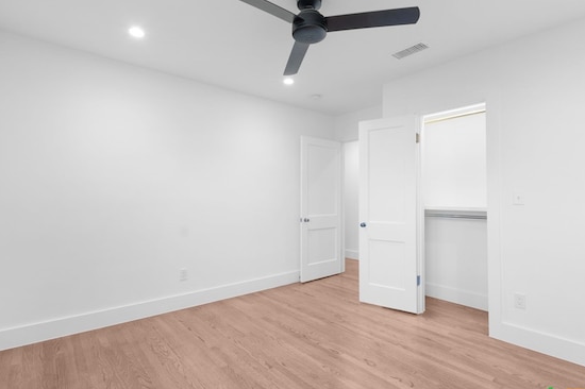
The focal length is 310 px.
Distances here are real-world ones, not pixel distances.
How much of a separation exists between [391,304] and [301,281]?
1.52 meters

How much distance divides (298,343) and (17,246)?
2578 millimetres

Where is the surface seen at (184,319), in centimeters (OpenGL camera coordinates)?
(-114, -132, -331)

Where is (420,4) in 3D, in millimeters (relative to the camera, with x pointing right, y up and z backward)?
(949, 1405, -2283)

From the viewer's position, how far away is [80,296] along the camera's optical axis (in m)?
3.00

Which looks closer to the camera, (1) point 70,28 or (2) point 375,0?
(2) point 375,0

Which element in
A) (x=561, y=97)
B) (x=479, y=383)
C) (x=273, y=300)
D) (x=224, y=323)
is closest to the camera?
(x=479, y=383)

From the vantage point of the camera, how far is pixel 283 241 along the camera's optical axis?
4.65 metres

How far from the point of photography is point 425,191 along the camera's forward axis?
4.18 m

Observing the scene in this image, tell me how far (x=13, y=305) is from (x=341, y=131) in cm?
469

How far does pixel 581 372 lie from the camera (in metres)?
2.27

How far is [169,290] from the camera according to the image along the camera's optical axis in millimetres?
3563

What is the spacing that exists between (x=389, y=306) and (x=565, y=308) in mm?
1557

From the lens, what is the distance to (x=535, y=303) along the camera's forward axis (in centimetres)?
264

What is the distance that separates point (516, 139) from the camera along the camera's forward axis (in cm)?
275

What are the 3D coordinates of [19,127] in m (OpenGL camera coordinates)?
(-2.39, 0.59, -2.74)

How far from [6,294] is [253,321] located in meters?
2.15

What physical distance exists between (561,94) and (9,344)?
16.5 feet

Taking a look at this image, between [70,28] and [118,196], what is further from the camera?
[118,196]

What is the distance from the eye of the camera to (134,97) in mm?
3347

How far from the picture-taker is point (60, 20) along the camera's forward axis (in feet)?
8.26

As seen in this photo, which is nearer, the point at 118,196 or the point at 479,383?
the point at 479,383

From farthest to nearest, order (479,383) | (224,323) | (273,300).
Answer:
(273,300) → (224,323) → (479,383)
